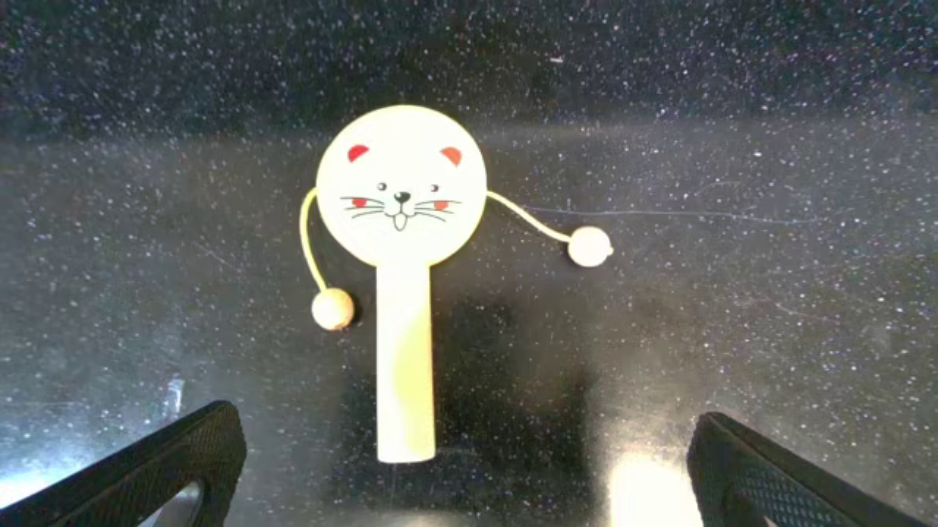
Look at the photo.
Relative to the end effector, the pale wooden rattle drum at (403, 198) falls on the left.
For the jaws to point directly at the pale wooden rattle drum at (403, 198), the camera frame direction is up.
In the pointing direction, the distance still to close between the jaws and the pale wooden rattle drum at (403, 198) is 5.4 cm.
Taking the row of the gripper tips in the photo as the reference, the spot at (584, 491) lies below it.
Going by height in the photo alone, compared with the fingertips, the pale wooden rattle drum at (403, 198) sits higher.
